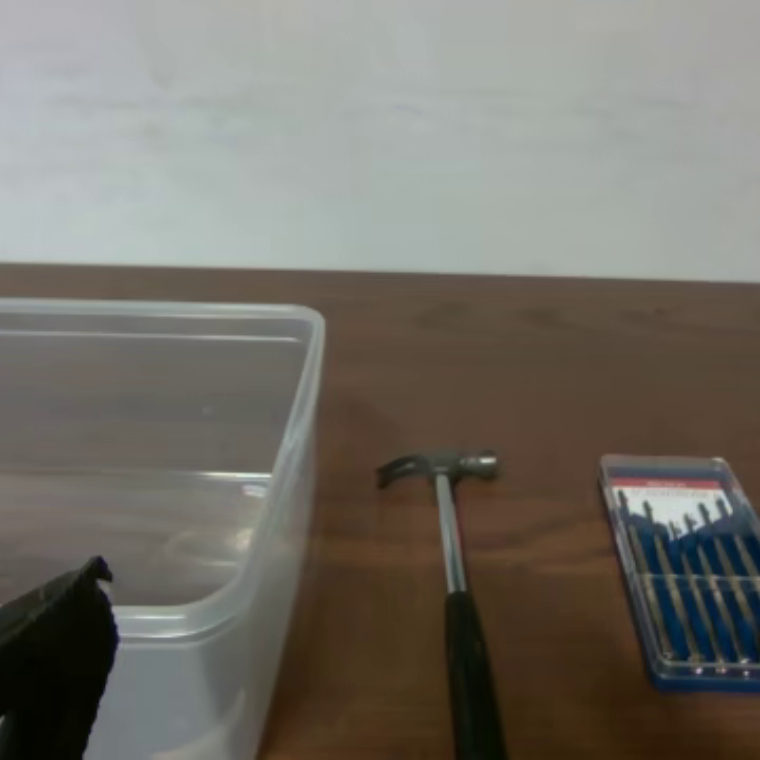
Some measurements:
**Where should a robot be, left or right of the container at column 9, row 435, to pull it away from the side edge of the picture it's nearest?**
Right.

**If the container at column 9, row 435 were pushed a little toward the left edge of the frame, would it get farther from the centre?**
Yes.

